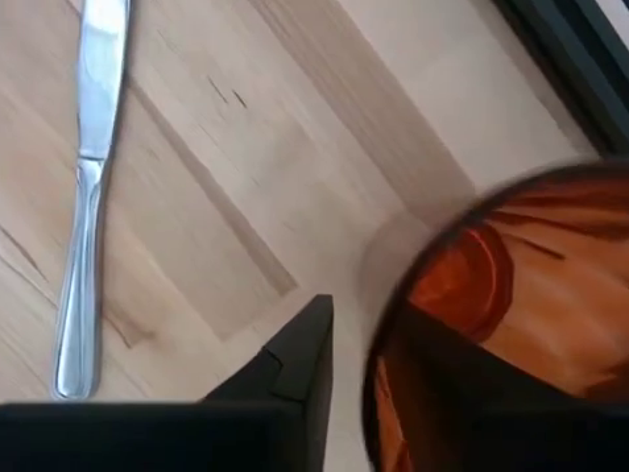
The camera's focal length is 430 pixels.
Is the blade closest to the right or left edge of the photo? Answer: left
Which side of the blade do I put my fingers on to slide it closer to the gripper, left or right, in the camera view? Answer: left
